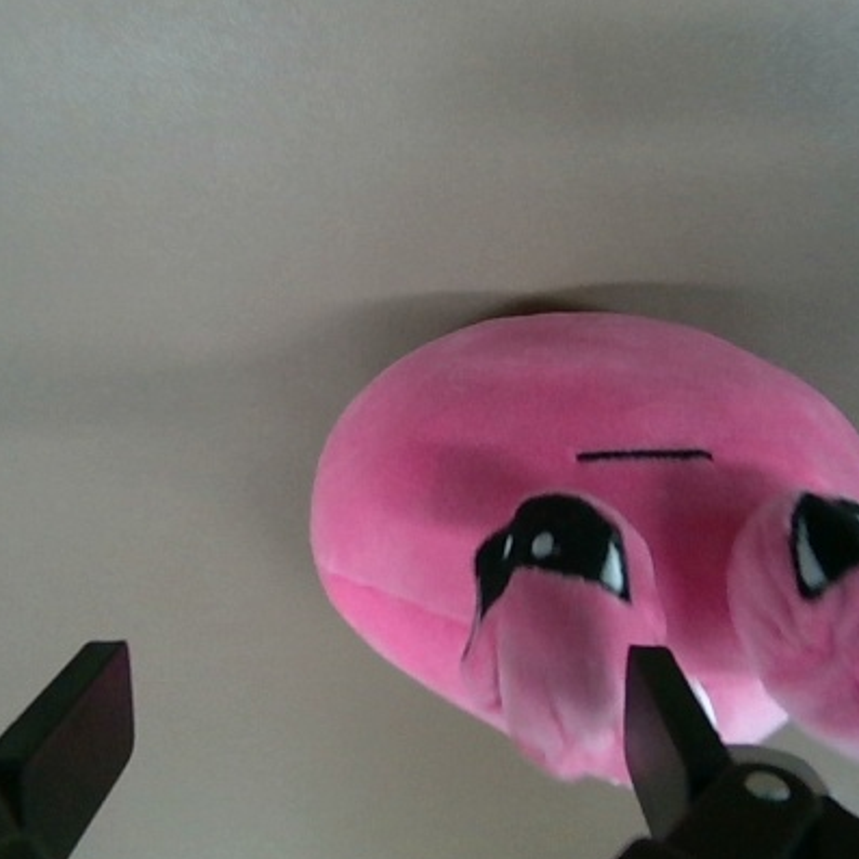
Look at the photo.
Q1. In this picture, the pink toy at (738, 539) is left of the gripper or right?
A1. Right, I think.

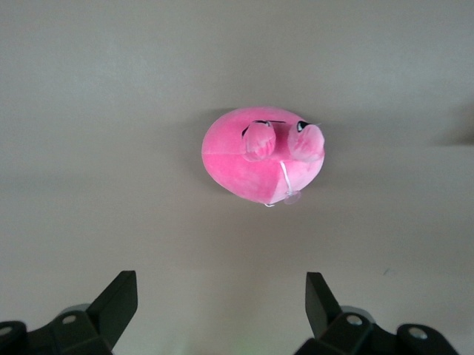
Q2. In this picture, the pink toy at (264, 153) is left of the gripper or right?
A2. Right, I think.

